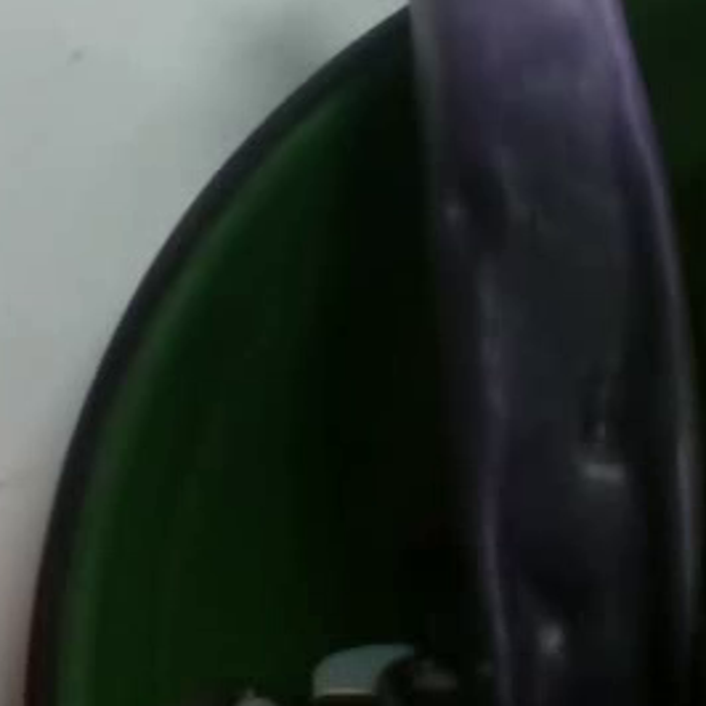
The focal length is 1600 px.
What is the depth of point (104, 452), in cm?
20.2
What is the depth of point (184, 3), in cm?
25.3
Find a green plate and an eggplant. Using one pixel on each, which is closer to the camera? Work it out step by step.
Green plate: pixel (226, 497), depth ≈ 21.2 cm
Eggplant: pixel (548, 364), depth ≈ 15.8 cm
Comparison: 15.8 < 21.2
Closer to the camera: eggplant
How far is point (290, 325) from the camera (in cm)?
21.5
